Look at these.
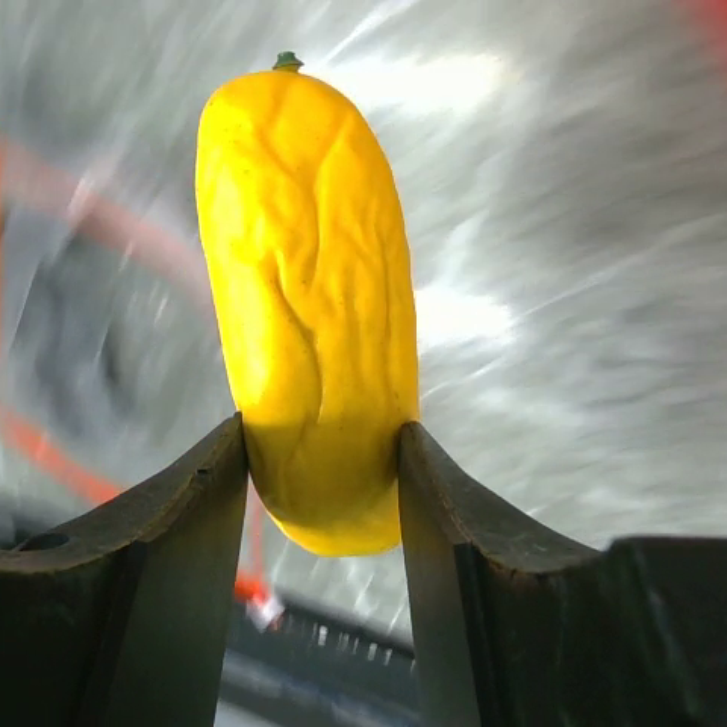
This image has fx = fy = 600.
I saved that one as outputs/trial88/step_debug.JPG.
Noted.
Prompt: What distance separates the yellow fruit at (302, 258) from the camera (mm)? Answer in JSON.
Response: {"value_mm": 119}

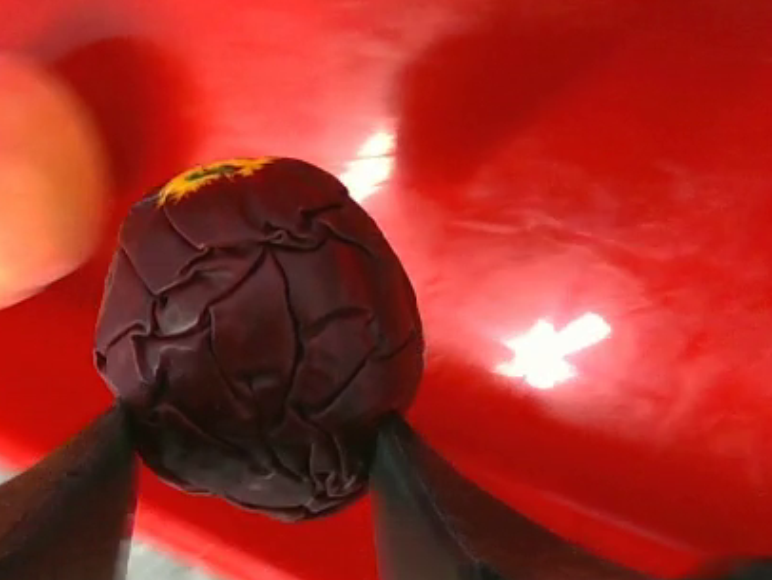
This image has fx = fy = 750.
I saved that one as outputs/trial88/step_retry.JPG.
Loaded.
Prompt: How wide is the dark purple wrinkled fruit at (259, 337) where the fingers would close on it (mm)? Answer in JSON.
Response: {"value_mm": 60}

